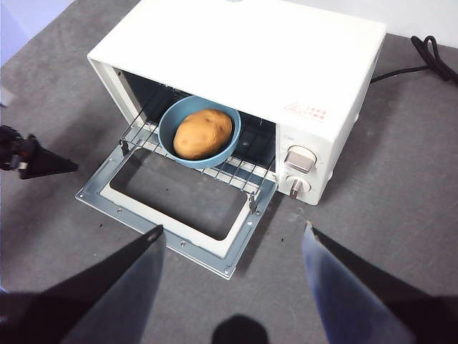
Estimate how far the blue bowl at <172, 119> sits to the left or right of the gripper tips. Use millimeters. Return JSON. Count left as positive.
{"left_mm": 89}
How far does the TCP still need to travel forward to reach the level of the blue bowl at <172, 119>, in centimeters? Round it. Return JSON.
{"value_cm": 35}
